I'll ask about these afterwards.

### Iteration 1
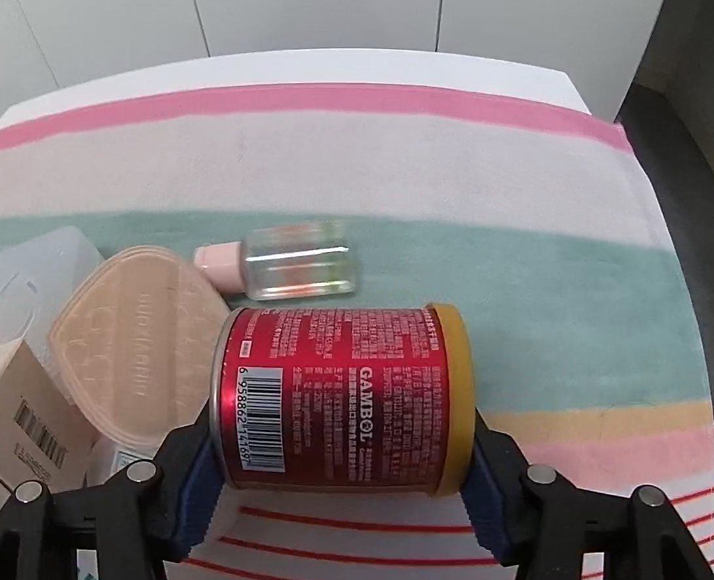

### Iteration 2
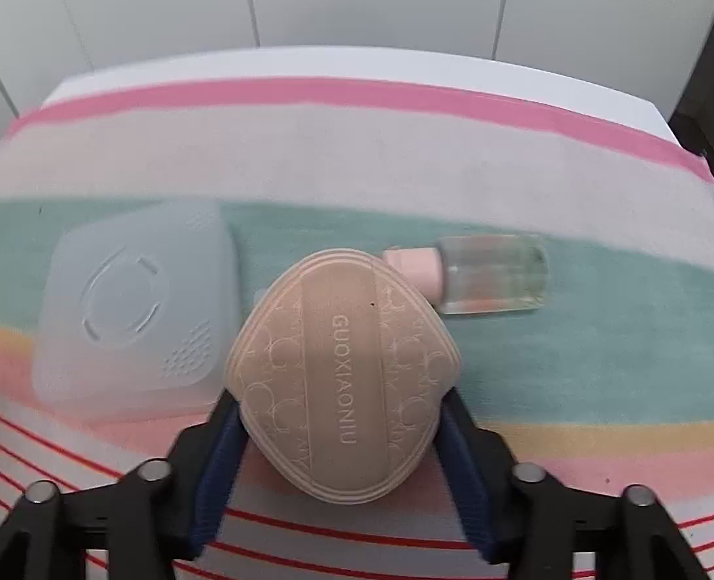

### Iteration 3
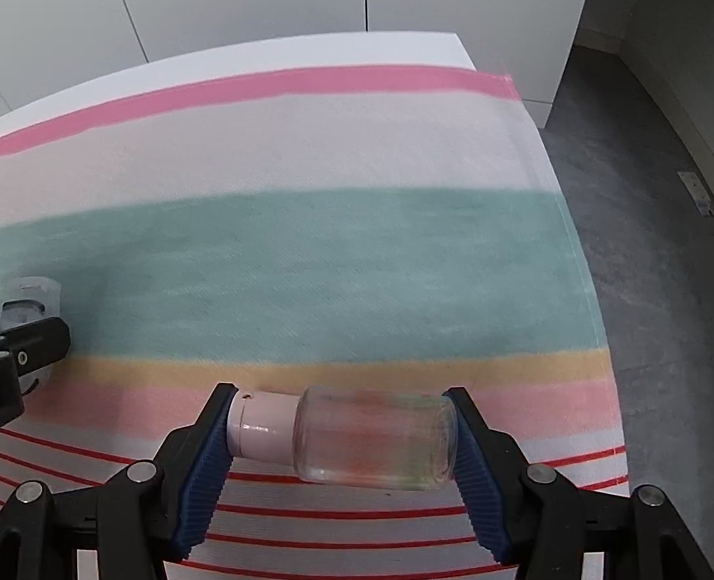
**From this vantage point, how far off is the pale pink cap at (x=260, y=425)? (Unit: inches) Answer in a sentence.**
The distance between the lens and the pale pink cap at (x=260, y=425) is 3.9 inches.

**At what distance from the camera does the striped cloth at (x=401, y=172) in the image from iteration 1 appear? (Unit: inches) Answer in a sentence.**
The camera is separated from the striped cloth at (x=401, y=172) in the image from iteration 1 by 7.8 inches.

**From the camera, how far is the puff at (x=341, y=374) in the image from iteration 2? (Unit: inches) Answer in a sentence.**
The camera depth at the puff at (x=341, y=374) in the image from iteration 2 is 4.1 inches.

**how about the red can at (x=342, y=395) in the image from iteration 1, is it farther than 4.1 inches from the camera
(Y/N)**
N

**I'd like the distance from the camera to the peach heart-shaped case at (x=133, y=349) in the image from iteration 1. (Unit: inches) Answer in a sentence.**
The peach heart-shaped case at (x=133, y=349) in the image from iteration 1 lies at roughly 4.6 inches from the camera.

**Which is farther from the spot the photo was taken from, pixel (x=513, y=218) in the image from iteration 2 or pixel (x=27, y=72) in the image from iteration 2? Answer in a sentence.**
Looking at pixel (x=513, y=218) in the image from iteration 2 and pixel (x=27, y=72) in the image from iteration 2, the one further back is pixel (x=27, y=72) in the image from iteration 2.

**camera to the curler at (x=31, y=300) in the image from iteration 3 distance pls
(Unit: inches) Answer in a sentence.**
From where the picture was taken, the curler at (x=31, y=300) in the image from iteration 3 is about 5.4 inches away.

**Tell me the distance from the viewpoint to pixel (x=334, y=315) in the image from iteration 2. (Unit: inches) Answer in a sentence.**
Pixel (x=334, y=315) in the image from iteration 2 appears at a camera distance of 4.3 inches.

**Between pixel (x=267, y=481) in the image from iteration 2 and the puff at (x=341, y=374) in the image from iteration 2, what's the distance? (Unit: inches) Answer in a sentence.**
The distance separating pixel (x=267, y=481) in the image from iteration 2 and the puff at (x=341, y=374) in the image from iteration 2 is roughly 1.9 inches.

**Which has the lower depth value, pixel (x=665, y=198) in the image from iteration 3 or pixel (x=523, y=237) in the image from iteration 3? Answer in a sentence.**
Measured from the camera, the closer of pixel (x=665, y=198) in the image from iteration 3 and pixel (x=523, y=237) in the image from iteration 3 is pixel (x=523, y=237) in the image from iteration 3.

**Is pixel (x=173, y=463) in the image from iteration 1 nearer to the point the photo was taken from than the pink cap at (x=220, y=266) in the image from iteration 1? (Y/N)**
Y

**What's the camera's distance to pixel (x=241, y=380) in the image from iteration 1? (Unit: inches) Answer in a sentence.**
Seen from the camera, pixel (x=241, y=380) in the image from iteration 1 lies at a depth of 3.4 inches.

